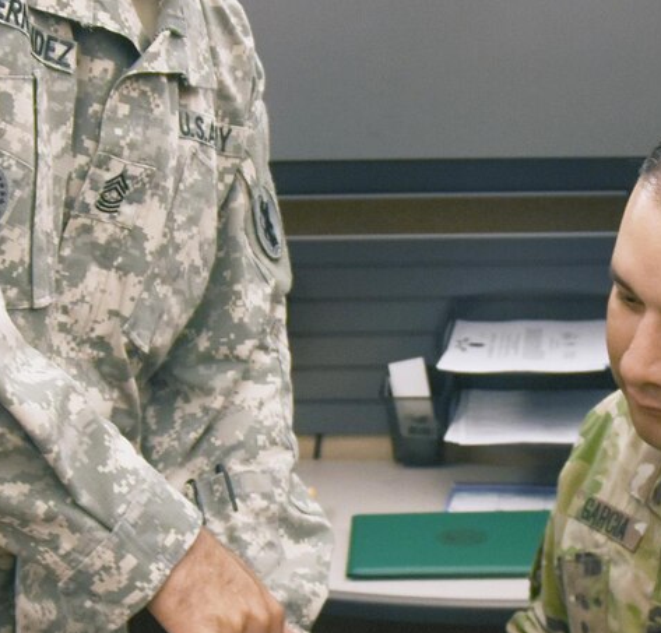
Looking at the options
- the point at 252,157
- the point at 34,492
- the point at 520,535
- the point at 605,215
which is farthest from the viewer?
the point at 605,215

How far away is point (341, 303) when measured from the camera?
2.08m

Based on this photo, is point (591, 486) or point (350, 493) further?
point (350, 493)

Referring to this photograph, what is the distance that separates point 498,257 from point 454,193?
10 centimetres

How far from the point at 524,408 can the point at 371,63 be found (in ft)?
1.51

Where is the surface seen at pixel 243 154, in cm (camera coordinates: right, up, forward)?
(-7, 13, 128)

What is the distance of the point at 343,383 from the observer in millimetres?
2102

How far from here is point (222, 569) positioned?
3.23 feet

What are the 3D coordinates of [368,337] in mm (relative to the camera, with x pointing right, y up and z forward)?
(50, -28, 2085)

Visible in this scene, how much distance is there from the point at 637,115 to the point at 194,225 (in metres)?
0.76

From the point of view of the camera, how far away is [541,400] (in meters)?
1.93

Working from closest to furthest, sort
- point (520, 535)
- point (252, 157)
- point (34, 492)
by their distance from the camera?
point (34, 492) → point (252, 157) → point (520, 535)

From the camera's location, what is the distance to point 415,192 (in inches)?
80.2

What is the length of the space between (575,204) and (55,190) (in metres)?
1.09

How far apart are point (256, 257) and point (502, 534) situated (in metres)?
0.56

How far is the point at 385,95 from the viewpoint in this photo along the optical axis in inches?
71.5

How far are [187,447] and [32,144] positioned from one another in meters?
0.33

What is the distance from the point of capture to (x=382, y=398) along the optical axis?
6.86ft

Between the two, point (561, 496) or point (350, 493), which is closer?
point (561, 496)

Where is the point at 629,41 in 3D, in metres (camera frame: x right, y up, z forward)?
(0.34, 0.31, 1.78)

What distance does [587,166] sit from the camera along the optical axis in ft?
6.19

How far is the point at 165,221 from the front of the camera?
3.83ft
